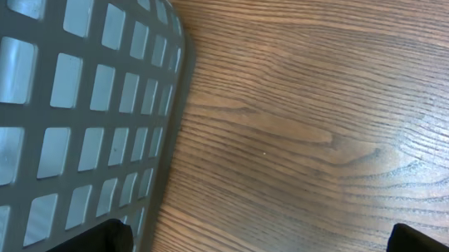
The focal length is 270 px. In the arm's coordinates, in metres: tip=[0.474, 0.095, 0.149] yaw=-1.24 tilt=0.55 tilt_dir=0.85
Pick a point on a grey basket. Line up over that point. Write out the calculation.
Grey basket: pixel (92, 60)
Where the gripper would land: (305, 181)
Offset right in the picture ≈ -0.095 m
Offset up in the picture ≈ 0.076 m
Picture right, in the arm's axes = (cos(yaw), sin(yaw)) = (cos(-1.24), sin(-1.24)) = (0.325, -0.946)
Picture up, in the arm's axes = (-sin(yaw), cos(yaw)) = (0.946, 0.325)
Move = offset right * picture right + offset up * picture up = -0.095 * (0.325, -0.946) + 0.076 * (0.946, 0.325) = (0.041, 0.115) m
Target = tip + move = (0.474, 0.095) + (0.041, 0.115) = (0.515, 0.210) m
Length of the move = sqrt(0.041^2 + 0.115^2) = 0.122 m
Lined up already (within 0.02 m)? 0.122 >= 0.02, so no
